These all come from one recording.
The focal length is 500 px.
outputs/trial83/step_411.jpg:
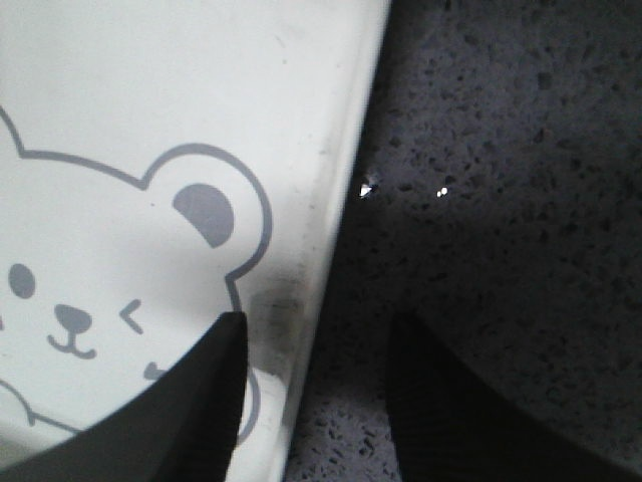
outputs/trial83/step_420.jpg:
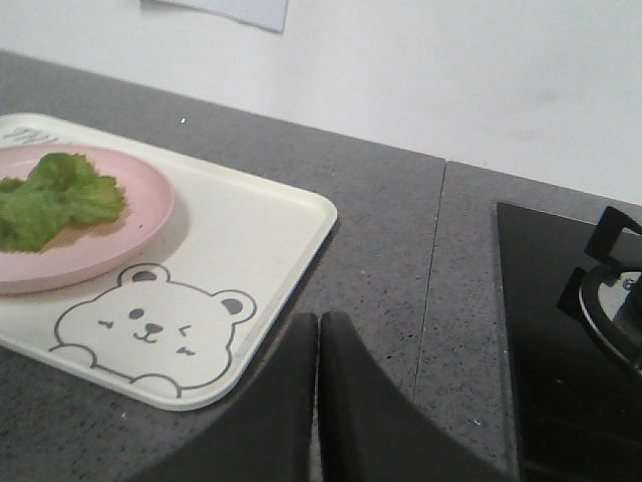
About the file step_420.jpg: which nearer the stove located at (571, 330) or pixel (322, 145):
The stove located at (571, 330).
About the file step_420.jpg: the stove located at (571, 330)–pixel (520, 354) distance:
6.3 centimetres.
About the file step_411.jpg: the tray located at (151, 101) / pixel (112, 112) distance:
1.1 centimetres.
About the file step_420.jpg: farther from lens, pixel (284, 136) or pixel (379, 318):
Pixel (284, 136).
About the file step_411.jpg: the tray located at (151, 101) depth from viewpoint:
11.5 centimetres.
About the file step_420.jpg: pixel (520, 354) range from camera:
35.4 centimetres.
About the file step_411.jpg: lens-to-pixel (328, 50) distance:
10.4 centimetres.
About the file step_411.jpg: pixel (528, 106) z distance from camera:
10.1 centimetres.
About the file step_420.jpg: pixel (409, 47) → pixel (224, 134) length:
25.3 centimetres.
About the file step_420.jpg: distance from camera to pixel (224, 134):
62.4 centimetres.
